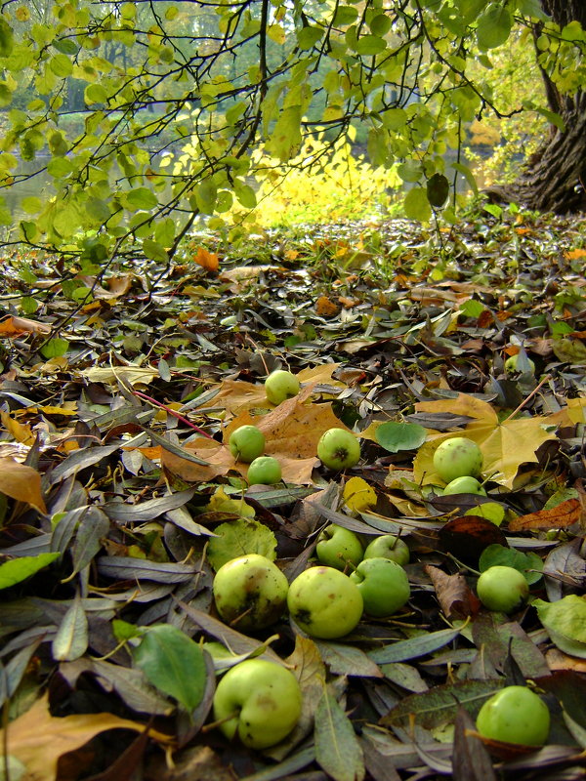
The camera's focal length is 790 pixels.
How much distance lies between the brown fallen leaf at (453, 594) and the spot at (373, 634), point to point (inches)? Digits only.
2.4
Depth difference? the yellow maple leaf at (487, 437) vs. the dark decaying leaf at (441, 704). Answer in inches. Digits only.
10.3
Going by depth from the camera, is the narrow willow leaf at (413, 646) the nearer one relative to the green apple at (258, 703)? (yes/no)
no
